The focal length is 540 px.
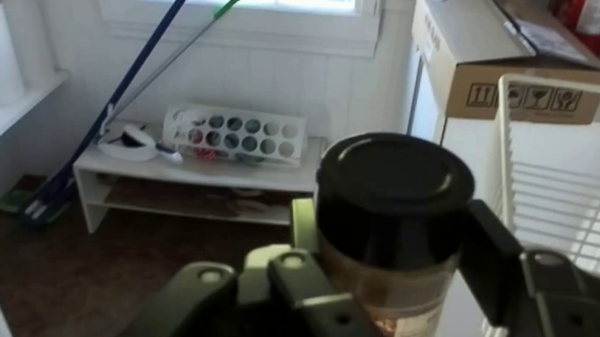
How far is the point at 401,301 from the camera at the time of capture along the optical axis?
15.2cm

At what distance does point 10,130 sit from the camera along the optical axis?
187.7cm

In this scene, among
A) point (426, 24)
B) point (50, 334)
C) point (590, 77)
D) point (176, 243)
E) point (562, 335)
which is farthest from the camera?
point (176, 243)

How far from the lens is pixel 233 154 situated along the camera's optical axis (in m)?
1.609

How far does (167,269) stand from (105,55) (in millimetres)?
698

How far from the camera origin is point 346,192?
14.2cm

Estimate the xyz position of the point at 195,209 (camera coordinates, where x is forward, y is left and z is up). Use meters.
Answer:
(1.694, 0.330, -0.128)

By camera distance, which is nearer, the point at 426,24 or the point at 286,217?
the point at 426,24

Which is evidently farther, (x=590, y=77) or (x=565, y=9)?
(x=565, y=9)

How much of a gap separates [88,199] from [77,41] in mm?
496

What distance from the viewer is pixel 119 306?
5.043 feet

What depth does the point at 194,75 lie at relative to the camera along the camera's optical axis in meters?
1.680

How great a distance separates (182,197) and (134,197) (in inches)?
6.12

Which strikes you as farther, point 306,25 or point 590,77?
point 306,25

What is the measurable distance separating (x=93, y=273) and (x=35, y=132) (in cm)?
60.7

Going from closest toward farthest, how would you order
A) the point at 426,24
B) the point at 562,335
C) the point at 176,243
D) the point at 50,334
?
1. the point at 562,335
2. the point at 426,24
3. the point at 50,334
4. the point at 176,243

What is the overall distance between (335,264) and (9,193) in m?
2.033

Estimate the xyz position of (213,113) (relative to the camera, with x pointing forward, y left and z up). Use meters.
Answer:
(1.615, 0.259, 0.164)

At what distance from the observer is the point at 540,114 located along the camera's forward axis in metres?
1.009

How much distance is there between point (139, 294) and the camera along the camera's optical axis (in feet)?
5.166

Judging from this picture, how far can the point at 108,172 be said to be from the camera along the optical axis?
162.7cm

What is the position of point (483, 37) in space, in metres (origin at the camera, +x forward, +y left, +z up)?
(1.007, -0.339, 0.242)

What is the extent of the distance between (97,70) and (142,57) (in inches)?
11.34
